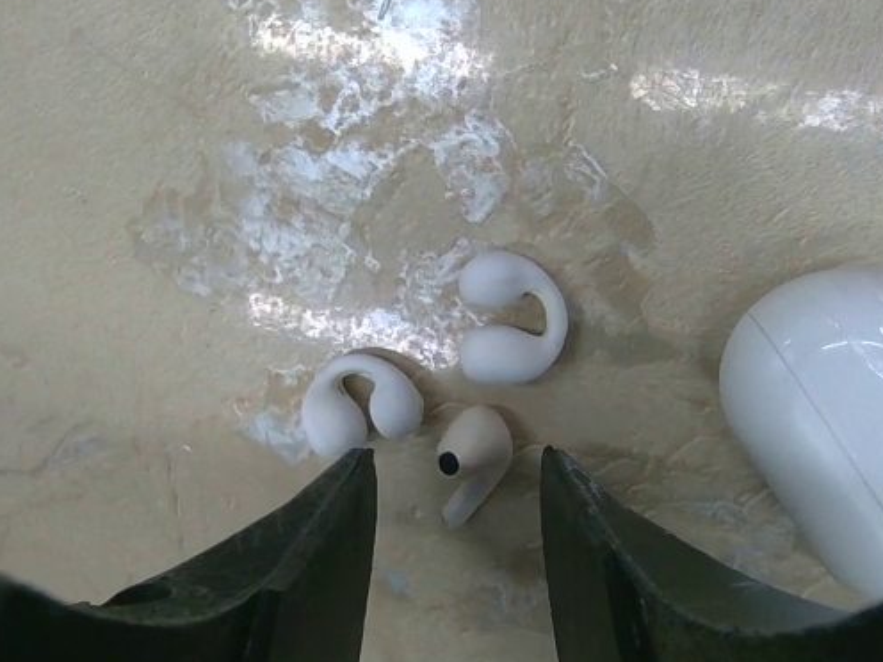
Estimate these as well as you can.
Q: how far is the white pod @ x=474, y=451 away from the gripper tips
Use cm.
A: 0.5 centimetres
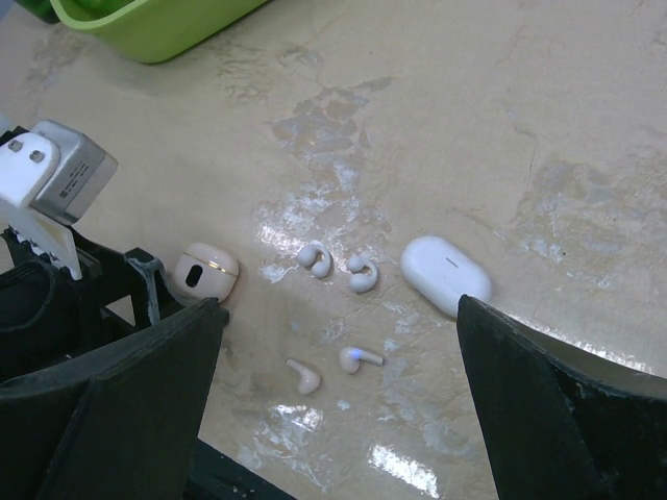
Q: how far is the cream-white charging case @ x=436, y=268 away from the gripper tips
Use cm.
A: 14.4 centimetres
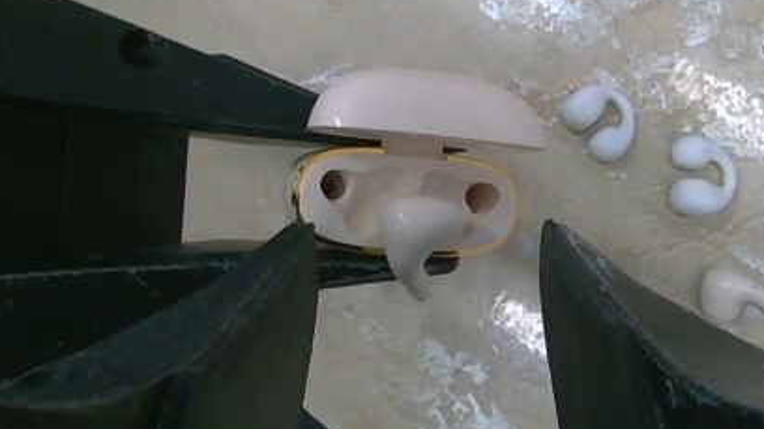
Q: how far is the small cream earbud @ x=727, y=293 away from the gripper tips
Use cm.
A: 14.1 centimetres
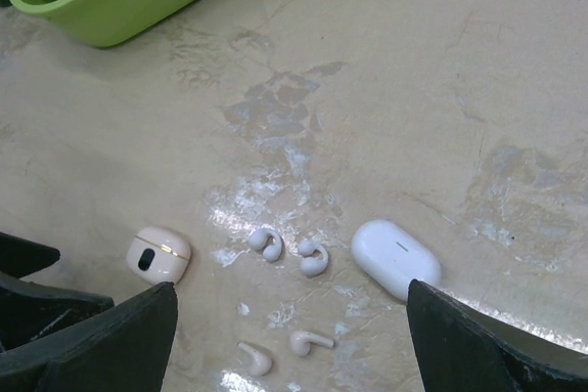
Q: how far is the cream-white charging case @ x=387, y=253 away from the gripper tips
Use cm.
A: 14.1 centimetres
